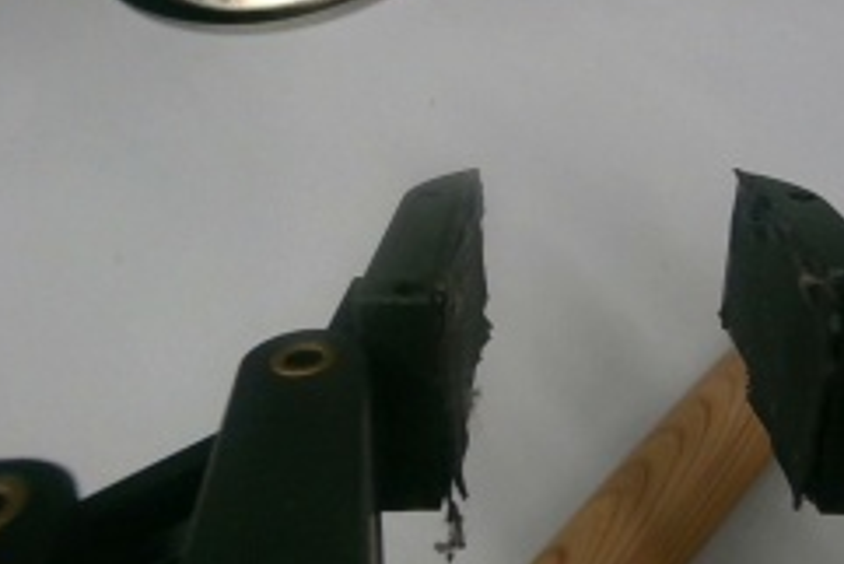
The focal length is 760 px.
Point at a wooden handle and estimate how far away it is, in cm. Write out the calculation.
Location: (632, 520)
Endpoints: (603, 481), (689, 559)
Apparent span = √((689 - 603)² + (559 - 481)²) = 116 px
Physical span ≈ 2.0 cm
Distance = focal length · physical span / apparent span = 760 · 2.0 / 116 = 13.1 cm
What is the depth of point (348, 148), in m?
0.219
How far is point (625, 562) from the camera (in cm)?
13.6
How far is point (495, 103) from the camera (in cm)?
22.6
